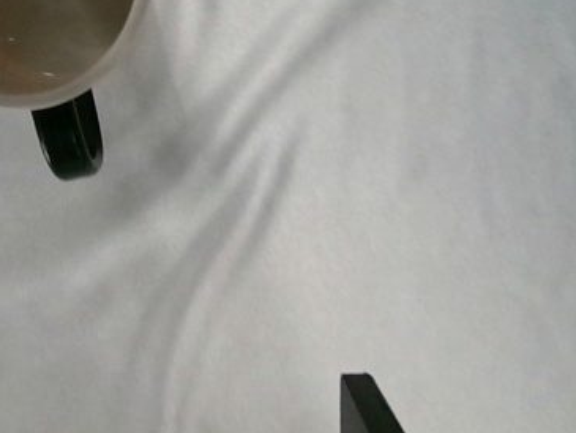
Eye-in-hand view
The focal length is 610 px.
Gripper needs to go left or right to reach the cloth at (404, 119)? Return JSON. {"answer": "right"}
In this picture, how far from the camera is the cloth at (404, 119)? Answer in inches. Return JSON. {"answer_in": 11.4}
